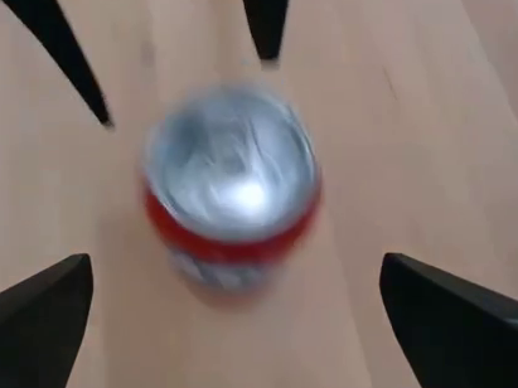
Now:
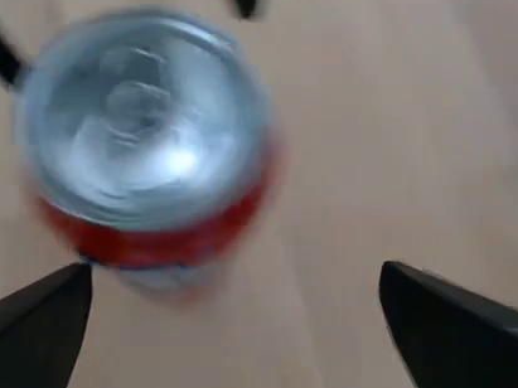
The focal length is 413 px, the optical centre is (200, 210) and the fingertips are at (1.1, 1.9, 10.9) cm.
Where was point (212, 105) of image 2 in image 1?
[278, 154]
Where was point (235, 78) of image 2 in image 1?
[295, 139]
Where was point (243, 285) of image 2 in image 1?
[298, 287]
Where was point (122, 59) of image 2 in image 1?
[219, 121]
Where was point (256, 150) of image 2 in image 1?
[307, 189]
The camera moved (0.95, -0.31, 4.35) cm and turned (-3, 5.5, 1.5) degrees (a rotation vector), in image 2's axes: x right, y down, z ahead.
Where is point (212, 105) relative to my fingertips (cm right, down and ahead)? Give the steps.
In image 1: (278, 154)
Lens distortion: small
Without the rotation = (278, 154) rotated by (3, -5.5, -1.5) degrees = (236, 131)
Parallax in y = 131 - 105 = 26 px
Pixels from centre = 131 - 210 = -79 px
Depth = (focal length * move down - pixels from centre * move ahead) / parallax = (413 * (-0.31) - (-79) * 4.35) / 26 = (-128.03 - (-343.65)) / 26 = 215.62 / 26 = 8.3 cm
Right of the camera = (x - centre x) * depth / focal length = (212 - 200) * 8.3 / 413 = 0.2 cm
Down from the camera = (y - centre y) * depth / focal length = (105 - 210) * 8.3 / 413 = -2.1 cm
Offset = (right, down, depth) - fingertips = (0.2, -2.1, 8.3) - (1.1, 1.9, 10.9) = (-0.9, -4.0, -2.6) cm
Is that point where the fingertips would close? no
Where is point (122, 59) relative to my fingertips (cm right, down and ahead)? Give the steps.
In image 1: (219, 121)
Lens distortion: small
Without the rotation = (219, 121) rotated by (3, -5.5, -1.5) degrees = (177, 98)
Parallax in x = 177 - 122 = 55 px
Pixels from centre = 177 - 200 = -23 px
Depth = (focal length * move right - pixels from centre * move ahead) / parallax = (413 * 0.95 - (-23) * 4.35) / 55 = (392.35 - (-100.05)) / 55 = 492.4 / 55 = 9.0 cm
Right of the camera = (x - centre x) * depth / focal length = (122 - 200) * 9.0 / 413 = -1.7 cm
Down from the camera = (y - centre y) * depth / focal length = (59 - 210) * 9.0 / 413 = -3.3 cm
Offset = (right, down, depth) - fingertips = (-1.7, -3.3, 9.0) - (1.1, 1.9, 10.9) = (-2.8, -5.2, -1.9) cm
Is that point where the fingertips would close? no
